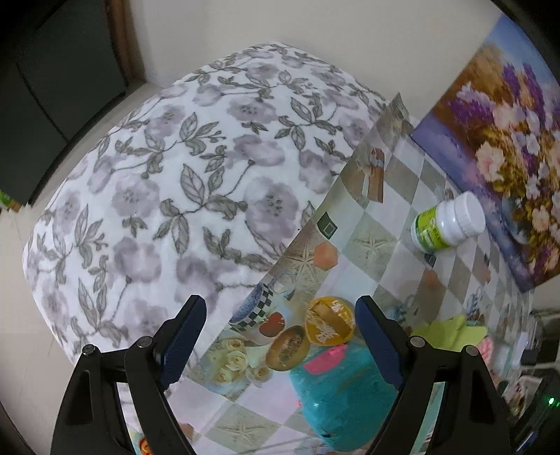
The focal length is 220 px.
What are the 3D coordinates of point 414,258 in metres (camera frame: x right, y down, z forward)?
(0.183, 0.024, 0.249)

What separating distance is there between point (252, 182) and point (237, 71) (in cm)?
24.8

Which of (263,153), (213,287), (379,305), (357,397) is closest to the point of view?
(357,397)

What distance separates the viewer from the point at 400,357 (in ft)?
0.203

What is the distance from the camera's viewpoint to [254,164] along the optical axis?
0.244m

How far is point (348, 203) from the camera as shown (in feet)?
0.796

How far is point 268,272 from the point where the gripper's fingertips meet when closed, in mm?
64

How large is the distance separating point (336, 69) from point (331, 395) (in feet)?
1.741

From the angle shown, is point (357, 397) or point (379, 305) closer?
point (357, 397)

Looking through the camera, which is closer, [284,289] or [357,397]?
[357,397]

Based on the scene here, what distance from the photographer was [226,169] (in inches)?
9.32

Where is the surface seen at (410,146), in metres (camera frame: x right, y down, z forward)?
(0.238, -0.170, 0.308)

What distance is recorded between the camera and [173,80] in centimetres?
70.8

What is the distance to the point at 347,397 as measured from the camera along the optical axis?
11.2 cm

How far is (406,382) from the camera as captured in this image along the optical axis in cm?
5.0

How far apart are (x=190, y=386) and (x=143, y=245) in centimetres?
15.6

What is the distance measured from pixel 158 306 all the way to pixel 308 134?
281 millimetres

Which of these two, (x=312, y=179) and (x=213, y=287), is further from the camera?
(x=312, y=179)

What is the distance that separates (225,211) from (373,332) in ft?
0.607

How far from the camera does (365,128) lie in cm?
29.6

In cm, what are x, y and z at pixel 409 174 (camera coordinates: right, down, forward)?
(20.8, -10.6, 28.7)

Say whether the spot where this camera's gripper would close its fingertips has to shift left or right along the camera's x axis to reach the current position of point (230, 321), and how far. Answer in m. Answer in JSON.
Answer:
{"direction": "left", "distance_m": 0.043}

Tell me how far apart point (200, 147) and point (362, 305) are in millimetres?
249

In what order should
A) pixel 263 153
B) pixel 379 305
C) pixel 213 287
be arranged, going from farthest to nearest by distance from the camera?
pixel 263 153, pixel 379 305, pixel 213 287

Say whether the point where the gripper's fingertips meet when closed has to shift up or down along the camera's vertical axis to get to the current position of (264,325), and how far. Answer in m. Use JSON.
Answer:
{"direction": "down", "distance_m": 0.046}

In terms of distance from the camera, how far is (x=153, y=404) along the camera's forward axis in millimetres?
40

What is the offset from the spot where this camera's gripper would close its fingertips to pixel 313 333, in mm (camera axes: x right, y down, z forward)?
(31, 50, 51)
